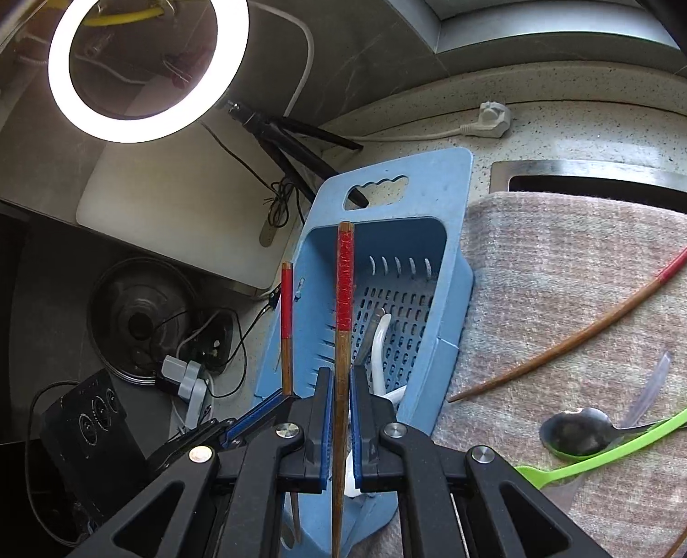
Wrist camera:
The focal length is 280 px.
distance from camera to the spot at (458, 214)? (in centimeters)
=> Close to 16.1 cm.
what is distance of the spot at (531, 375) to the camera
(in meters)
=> Its depth is about 0.143 m.
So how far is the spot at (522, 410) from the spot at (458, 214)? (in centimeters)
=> approx 13.1 cm
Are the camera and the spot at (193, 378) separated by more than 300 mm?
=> yes
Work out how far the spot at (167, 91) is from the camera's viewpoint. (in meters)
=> 0.225 m.
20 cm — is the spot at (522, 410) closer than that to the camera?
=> yes
